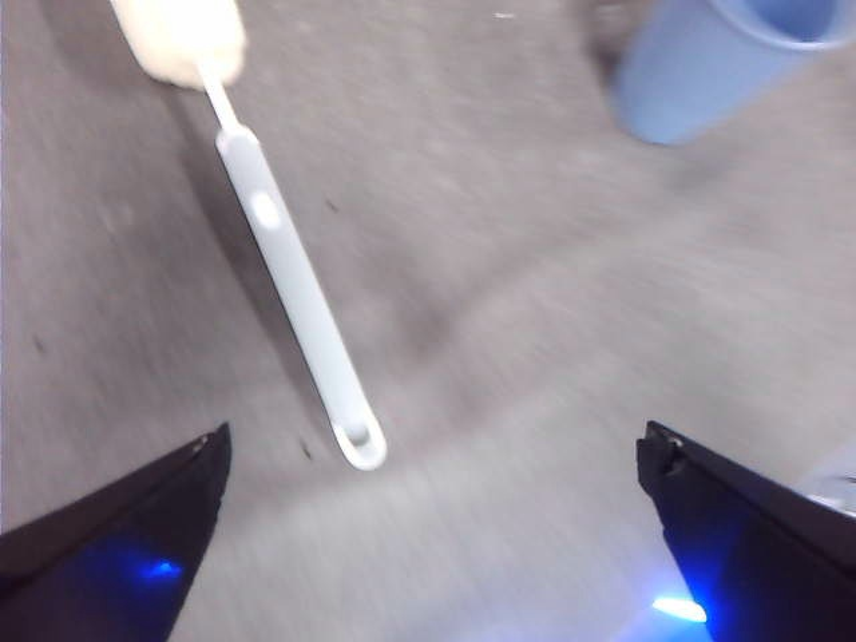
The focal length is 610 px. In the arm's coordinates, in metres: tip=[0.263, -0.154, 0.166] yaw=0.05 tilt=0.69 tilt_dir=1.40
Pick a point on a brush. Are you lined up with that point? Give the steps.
Brush: at (286, 268)
Spot straight below the gripper: (378, 483)
Gap right in the picture ≈ -0.046 m
Gap up in the picture ≈ 0.097 m
Picture right, in the arm's axes = (cos(yaw), sin(yaw)) = (cos(0.05), sin(0.05)) = (0.999, 0.050)
Picture up, in the arm's axes = (-sin(yaw), cos(yaw)) = (-0.050, 0.999)
Move = gap right · picture right + gap up · picture up = -0.046 · (0.999, 0.050) + 0.097 · (-0.050, 0.999) = (-0.051, 0.095) m
Target = tip + move = (0.263, -0.154) + (-0.051, 0.095) = (0.212, -0.059) m
Length of the move = √((-0.051)² + 0.095²) = 0.108 m
Lined up (within 0.02 m)? 0.108 ≥ 0.02, so no
